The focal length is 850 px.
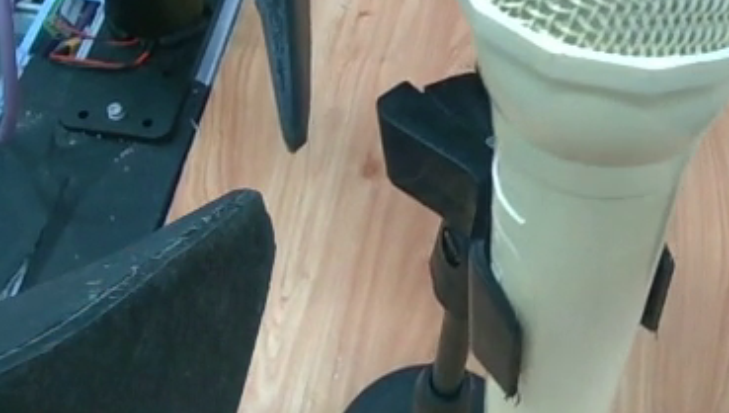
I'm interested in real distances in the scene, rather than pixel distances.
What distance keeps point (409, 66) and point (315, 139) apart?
0.087 metres

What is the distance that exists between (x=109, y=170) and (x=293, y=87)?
0.364m

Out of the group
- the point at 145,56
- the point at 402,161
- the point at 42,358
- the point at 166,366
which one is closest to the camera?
the point at 42,358

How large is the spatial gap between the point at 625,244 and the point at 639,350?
1.239 feet

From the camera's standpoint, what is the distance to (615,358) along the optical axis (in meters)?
0.175

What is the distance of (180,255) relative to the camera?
11.9cm

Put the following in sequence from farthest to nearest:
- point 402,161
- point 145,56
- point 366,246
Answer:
point 145,56 > point 366,246 > point 402,161

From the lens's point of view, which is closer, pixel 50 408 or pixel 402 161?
pixel 50 408

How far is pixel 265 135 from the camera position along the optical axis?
57.1 centimetres

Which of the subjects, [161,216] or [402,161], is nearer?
[402,161]

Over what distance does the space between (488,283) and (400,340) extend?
1.115 ft

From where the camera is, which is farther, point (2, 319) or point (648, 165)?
point (648, 165)

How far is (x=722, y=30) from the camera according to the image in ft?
0.325

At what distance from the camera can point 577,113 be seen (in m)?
0.111

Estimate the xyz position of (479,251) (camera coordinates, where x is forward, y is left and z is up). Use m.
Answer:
(0.170, -0.023, -0.009)

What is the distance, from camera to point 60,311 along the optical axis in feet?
0.329

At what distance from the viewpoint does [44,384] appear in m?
0.089

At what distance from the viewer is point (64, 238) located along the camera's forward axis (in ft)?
1.755

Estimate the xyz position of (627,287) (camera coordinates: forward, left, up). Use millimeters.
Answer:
(153, -49, -15)

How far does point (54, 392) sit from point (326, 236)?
17.53 inches

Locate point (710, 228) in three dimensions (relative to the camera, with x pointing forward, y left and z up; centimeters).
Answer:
(52.8, -22.5, -1.6)

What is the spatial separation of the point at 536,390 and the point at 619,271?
4.6 cm

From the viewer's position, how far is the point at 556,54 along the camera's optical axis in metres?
0.103
